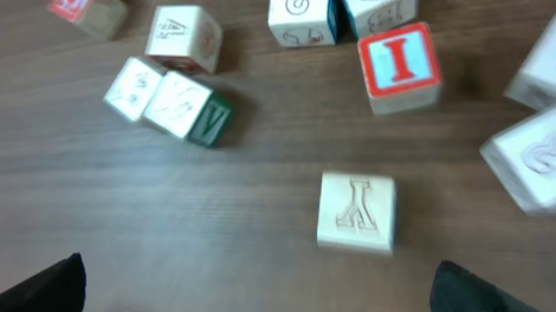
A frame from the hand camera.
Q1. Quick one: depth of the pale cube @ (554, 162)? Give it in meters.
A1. 0.140 m.

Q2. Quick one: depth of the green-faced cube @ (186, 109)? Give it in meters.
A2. 0.201 m.

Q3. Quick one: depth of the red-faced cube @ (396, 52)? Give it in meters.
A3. 0.167 m.

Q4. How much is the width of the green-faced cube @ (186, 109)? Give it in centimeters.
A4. 3.0 cm.

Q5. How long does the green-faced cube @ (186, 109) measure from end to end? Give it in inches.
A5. 1.7 in.

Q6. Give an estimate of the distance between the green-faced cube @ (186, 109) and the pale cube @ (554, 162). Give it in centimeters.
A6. 16.0 cm.

